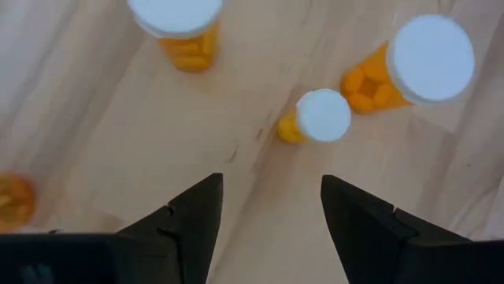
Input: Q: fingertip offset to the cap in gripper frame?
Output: Left by 0.045 meters, up by 0.071 meters, forward by 0.032 meters
